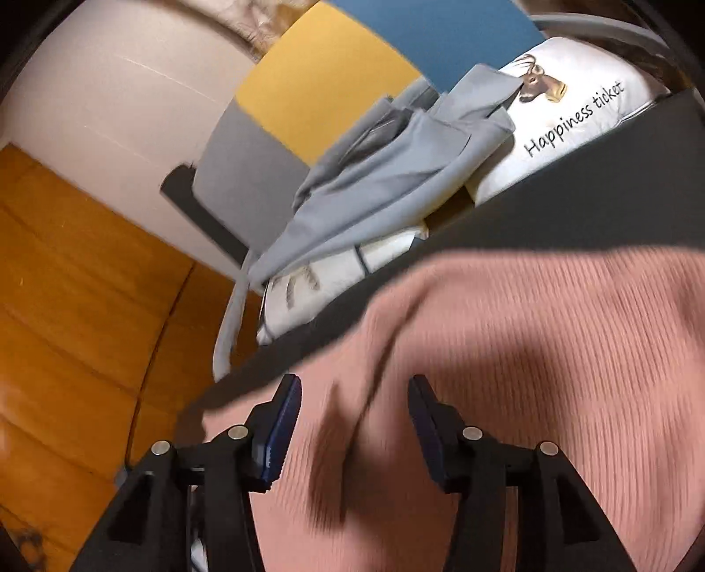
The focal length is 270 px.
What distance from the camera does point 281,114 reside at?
54.5 centimetres

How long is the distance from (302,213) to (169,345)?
0.885m

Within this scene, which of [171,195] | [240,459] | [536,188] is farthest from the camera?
[171,195]

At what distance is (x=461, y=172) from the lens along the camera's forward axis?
0.341 m

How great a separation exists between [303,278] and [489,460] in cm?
54.6

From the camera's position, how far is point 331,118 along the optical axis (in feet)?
1.758

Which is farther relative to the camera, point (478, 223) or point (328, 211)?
point (328, 211)

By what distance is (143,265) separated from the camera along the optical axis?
3.368 ft

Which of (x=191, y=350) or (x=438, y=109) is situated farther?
(x=191, y=350)

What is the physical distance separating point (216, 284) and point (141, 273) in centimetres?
42.9

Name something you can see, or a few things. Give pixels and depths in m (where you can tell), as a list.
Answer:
- sweater (529, 352)
- light grey garment (388, 176): 0.432 m

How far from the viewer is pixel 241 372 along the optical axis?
1.327ft

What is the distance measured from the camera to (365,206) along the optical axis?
1.528 ft

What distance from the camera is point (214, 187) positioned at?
74.1 cm

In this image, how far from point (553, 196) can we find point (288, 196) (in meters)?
0.706

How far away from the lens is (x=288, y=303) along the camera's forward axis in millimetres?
593

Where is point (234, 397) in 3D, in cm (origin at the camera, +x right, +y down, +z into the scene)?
(-18.4, 14.1, 38.1)

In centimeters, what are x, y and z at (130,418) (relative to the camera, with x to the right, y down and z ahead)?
(-84.9, 42.3, 71.3)
